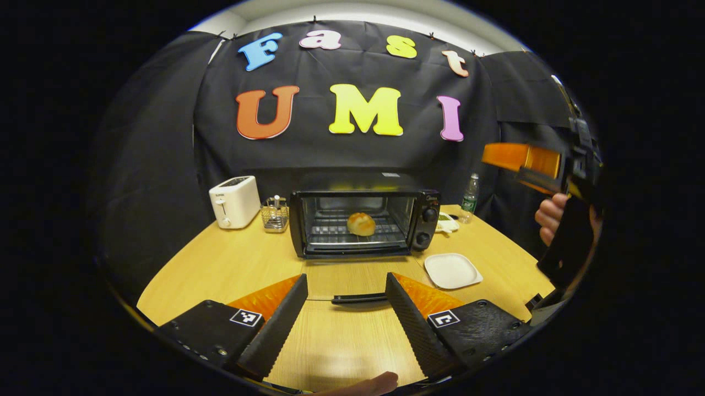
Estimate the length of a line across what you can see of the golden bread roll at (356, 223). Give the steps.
Actual size ≈ 6.6 cm
Opposite edges: (347, 222), (374, 226)
Apparent size = √((374 - 347)² + (226 - 222)²) = 27 px
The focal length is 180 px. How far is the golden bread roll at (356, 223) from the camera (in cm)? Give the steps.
Depth = focal length · actual size / apparent size = 180 · 6.6 / 27 = 44.0 cm
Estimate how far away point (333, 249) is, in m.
0.385
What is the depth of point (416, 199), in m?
0.351
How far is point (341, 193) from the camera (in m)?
0.330
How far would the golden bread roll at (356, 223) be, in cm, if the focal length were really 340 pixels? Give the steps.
Depth = focal length · actual size / apparent size = 340 · 6.6 / 27 = 83.1 cm
